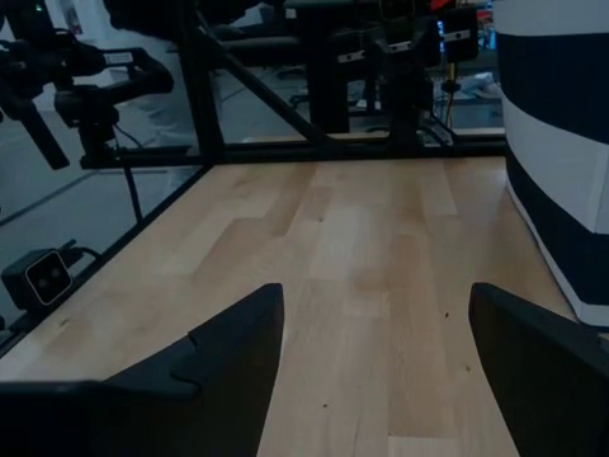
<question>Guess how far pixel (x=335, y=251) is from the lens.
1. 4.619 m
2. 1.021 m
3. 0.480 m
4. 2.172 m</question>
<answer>3</answer>
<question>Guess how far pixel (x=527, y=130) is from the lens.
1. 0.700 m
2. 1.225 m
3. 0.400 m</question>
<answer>3</answer>
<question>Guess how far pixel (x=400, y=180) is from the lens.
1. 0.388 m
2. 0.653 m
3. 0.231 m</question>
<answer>2</answer>
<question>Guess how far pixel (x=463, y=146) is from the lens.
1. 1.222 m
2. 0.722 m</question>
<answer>2</answer>
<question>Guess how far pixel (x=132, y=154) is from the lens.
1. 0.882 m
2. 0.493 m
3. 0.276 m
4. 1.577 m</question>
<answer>1</answer>
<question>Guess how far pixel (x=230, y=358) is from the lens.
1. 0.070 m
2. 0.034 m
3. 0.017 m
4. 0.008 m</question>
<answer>1</answer>
